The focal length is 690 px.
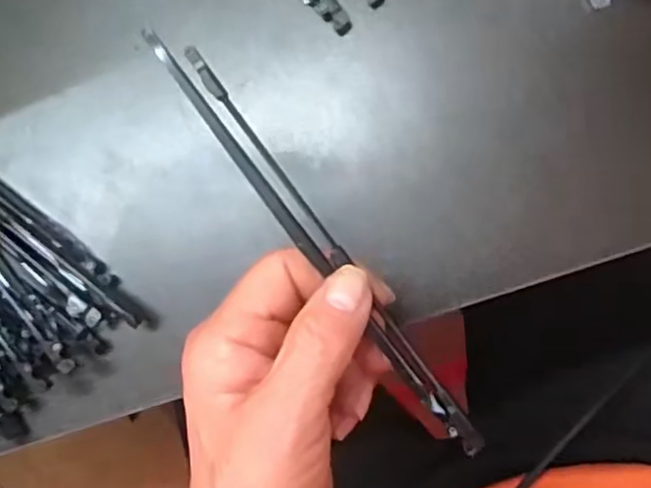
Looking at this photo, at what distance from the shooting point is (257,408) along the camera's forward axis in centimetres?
22.2

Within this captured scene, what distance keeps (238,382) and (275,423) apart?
0.02 m

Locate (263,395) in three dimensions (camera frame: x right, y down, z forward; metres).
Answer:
(-0.020, 0.049, 0.222)

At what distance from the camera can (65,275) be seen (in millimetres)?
321

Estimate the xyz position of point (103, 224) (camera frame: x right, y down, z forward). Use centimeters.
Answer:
(-10.7, -0.9, 33.0)

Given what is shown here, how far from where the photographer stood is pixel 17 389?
323 mm

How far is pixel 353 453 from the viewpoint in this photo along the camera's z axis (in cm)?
53.7

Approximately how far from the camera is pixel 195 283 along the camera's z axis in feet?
1.06

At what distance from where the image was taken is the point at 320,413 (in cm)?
22.3

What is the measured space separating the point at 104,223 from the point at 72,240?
0.02 meters

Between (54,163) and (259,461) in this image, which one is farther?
(54,163)

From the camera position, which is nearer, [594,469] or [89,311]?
[89,311]

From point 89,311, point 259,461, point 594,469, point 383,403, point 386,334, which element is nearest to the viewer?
point 259,461

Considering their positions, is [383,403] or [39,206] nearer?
[39,206]

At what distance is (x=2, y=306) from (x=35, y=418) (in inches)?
2.25

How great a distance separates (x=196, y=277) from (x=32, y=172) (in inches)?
3.92

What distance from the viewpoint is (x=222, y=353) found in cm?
23.5

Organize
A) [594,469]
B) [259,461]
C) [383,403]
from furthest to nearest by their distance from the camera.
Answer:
[383,403]
[594,469]
[259,461]

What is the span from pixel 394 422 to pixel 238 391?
13.02 inches

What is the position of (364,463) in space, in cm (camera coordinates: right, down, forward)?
(3.0, 17.1, 53.7)

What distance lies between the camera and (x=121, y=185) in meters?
0.33

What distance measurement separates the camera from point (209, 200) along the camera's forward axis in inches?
12.61

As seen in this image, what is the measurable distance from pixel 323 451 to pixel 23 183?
21.1cm
